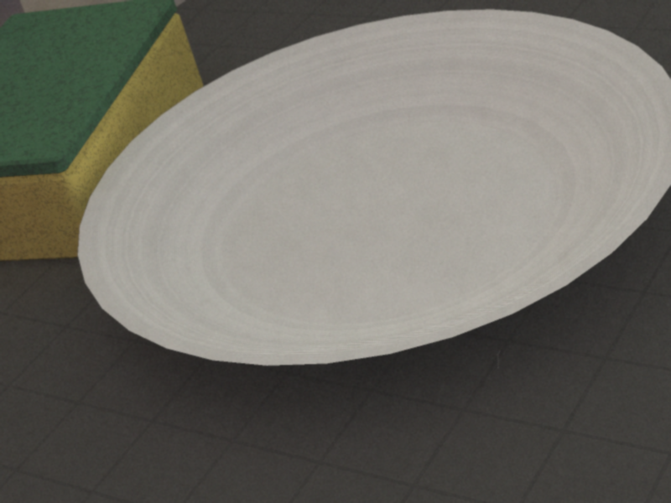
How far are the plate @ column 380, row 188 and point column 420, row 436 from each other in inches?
4.4 inches
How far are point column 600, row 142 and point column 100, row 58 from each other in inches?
7.0 inches
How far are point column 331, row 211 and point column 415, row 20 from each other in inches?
3.5 inches
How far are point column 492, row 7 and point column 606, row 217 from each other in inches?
6.9 inches
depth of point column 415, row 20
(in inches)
19.5 inches
